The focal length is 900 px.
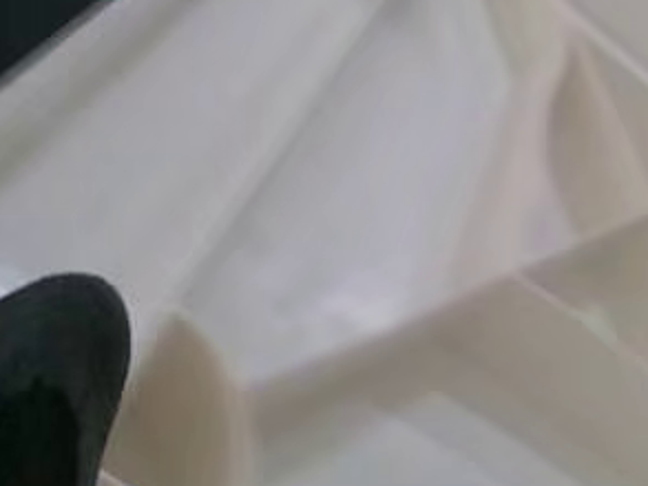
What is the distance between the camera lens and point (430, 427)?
0.702ft

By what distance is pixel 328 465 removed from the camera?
7.83 inches

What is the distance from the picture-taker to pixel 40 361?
0.258 ft

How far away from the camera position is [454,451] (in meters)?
0.213

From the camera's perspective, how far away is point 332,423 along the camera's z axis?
0.204 meters

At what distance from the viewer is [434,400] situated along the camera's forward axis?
0.219 metres

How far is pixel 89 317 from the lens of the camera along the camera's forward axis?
0.300 feet
